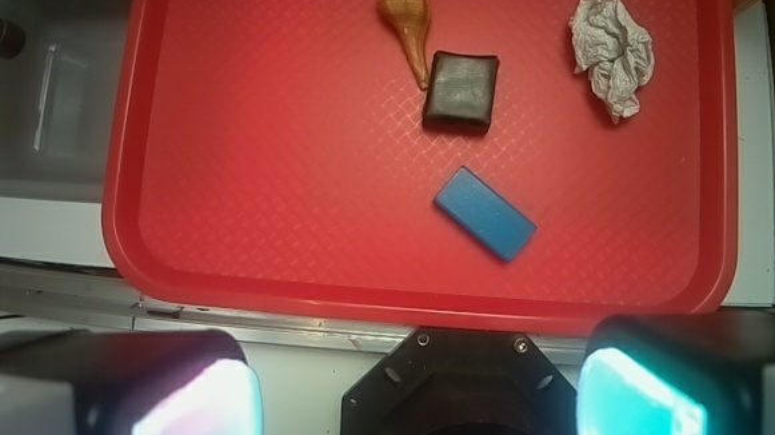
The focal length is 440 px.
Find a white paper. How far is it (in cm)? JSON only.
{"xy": [611, 47], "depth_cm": 27.5}
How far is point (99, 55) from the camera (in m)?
0.32
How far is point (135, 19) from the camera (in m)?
0.29
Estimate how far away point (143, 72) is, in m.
0.29
